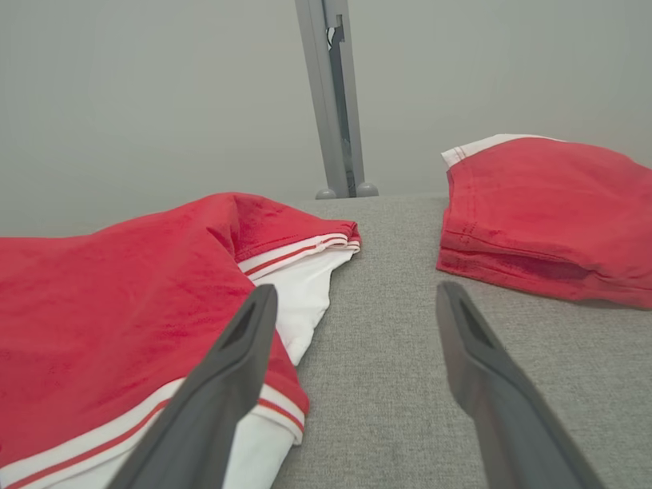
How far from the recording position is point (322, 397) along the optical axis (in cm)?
20.9

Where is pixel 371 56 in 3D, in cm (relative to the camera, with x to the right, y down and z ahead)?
(6.9, -28.1, 57.5)

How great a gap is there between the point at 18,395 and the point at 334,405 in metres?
0.177

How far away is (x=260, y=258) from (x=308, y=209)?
0.135 meters

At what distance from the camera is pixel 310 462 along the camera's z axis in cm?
18.5

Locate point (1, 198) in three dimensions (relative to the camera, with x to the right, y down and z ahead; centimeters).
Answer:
(-63.2, -9.0, 78.9)

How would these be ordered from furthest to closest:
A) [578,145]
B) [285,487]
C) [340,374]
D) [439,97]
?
[439,97], [578,145], [340,374], [285,487]

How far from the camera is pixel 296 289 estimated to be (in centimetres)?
26.7

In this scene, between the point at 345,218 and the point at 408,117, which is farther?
the point at 408,117

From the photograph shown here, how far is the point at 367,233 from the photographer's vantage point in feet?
1.106

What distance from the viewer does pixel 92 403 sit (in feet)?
0.667

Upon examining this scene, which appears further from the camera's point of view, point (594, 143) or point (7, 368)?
point (594, 143)

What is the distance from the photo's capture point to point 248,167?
696 mm

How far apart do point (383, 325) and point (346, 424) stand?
6.5 centimetres

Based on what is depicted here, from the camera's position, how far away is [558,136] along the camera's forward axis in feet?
1.975

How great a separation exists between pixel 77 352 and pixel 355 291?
0.568ft

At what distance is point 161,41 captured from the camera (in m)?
0.588

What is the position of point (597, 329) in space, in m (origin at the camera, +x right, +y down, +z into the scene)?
(0.153, 0.048, 0.214)

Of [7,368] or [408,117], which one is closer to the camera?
[7,368]

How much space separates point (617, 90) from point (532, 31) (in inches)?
6.43

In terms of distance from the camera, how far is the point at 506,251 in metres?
0.240

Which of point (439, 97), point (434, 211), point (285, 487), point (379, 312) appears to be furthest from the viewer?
point (439, 97)

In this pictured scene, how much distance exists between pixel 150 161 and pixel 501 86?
59.7 centimetres
